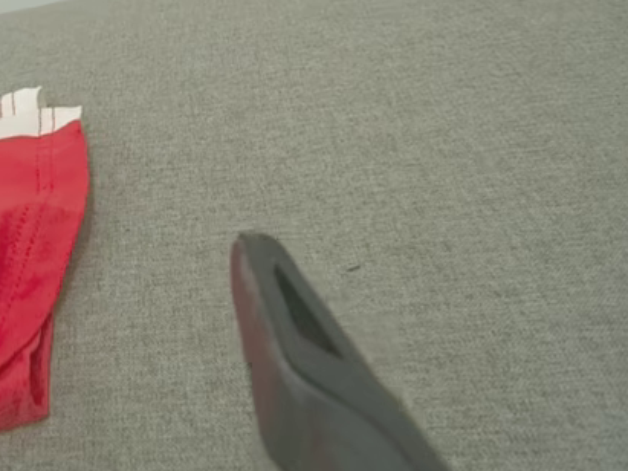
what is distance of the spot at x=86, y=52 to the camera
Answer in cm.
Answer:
about 33.4 centimeters
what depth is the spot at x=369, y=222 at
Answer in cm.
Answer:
about 23.8 centimeters
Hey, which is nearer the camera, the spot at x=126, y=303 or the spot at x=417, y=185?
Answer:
the spot at x=126, y=303
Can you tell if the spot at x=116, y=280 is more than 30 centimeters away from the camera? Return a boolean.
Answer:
false
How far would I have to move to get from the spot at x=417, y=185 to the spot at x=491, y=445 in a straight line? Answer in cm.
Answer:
about 8.8 centimeters
